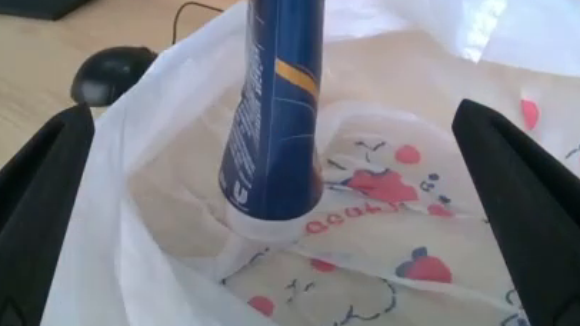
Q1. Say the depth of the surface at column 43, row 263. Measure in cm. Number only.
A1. 8.4

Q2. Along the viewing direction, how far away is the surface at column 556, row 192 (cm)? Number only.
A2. 9.5

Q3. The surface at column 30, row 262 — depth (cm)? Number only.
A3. 7.9

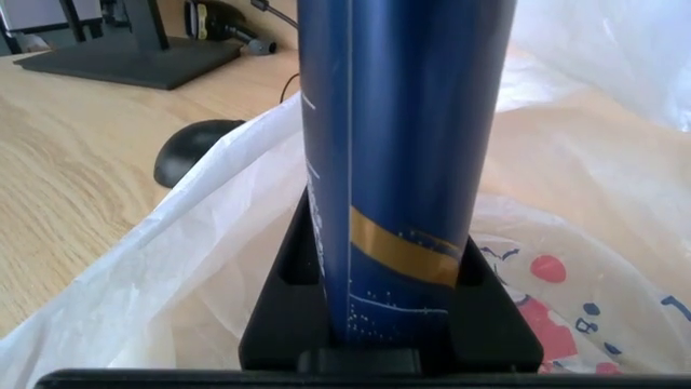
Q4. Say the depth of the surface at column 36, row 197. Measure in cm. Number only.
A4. 25.3

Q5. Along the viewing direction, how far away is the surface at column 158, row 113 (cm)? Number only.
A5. 38.3

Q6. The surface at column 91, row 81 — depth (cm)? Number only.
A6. 44.7

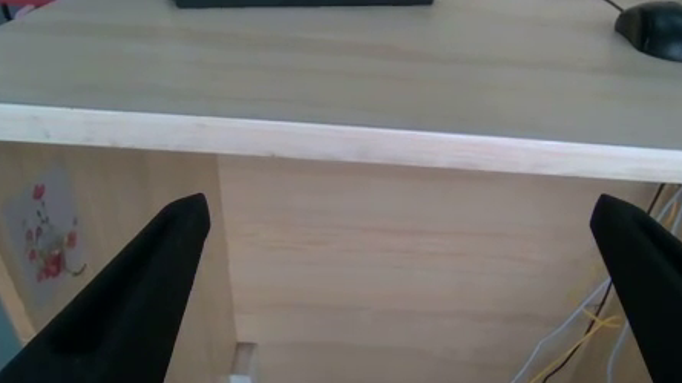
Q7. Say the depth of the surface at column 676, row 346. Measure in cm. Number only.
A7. 9.0

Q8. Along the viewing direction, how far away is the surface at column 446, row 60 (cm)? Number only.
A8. 30.2

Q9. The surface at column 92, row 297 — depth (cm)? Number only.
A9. 9.2

